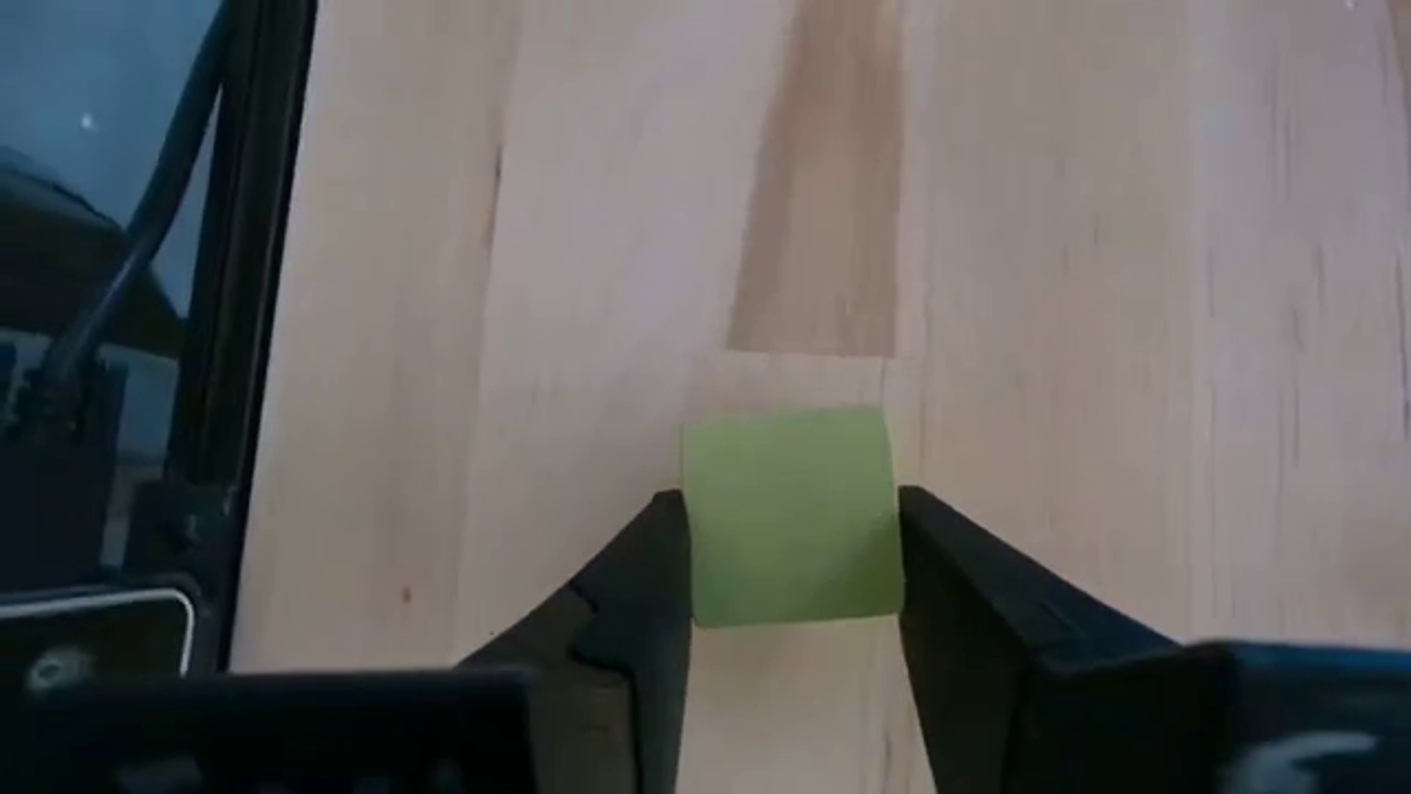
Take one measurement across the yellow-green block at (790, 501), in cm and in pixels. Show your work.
Real span ≈ 2.8 cm
Edges: (784, 414), (800, 621)
Span in the image = √((800 − 784)² + (621 − 414)²) = 208 px
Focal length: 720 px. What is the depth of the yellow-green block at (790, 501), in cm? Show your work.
Distance from the camera = focal length × real span / span in the image = 720 × 2.8 / 208 = 9.7 cm
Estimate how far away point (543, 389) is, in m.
0.14
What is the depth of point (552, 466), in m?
0.14
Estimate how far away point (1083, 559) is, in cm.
11.7
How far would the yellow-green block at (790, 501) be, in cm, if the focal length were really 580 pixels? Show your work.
Distance from the camera = focal length × real span / span in the image = 580 × 2.8 / 208 = 7.8 cm
